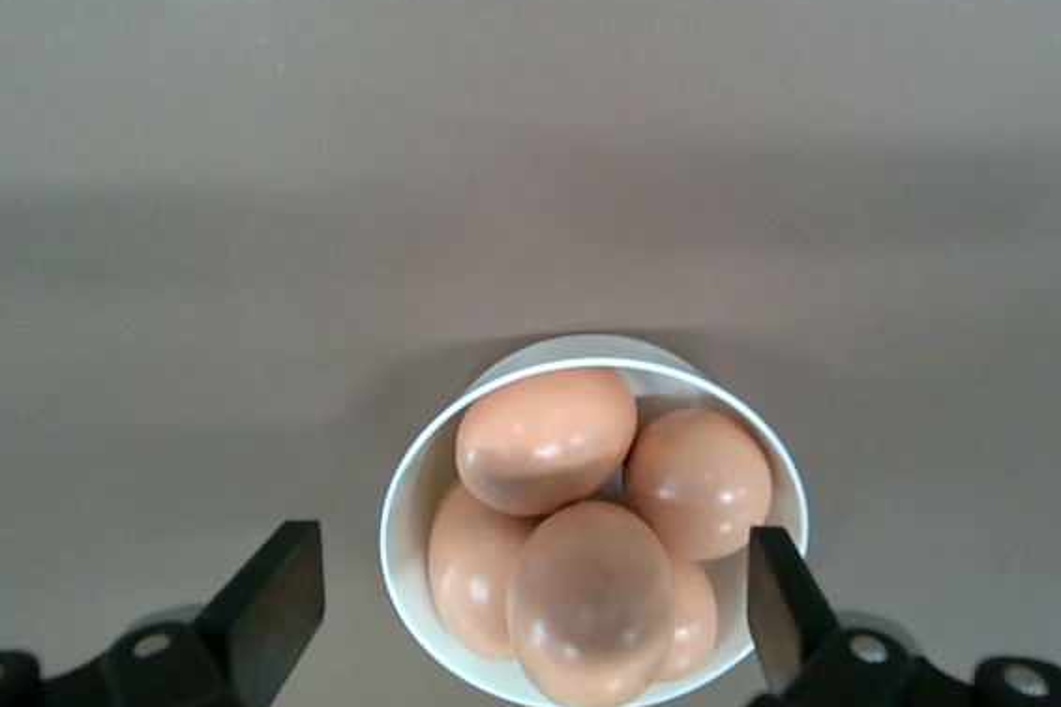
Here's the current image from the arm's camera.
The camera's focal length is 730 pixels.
1. Hey, quick question: would the brown egg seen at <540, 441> be narrow enough for the gripper if the fingers open to 50 millimeters? (yes/no)
yes
2. To get to the white bowl seen at <403, 565>, what vertical direction in the photo does the brown egg need to move in?
down
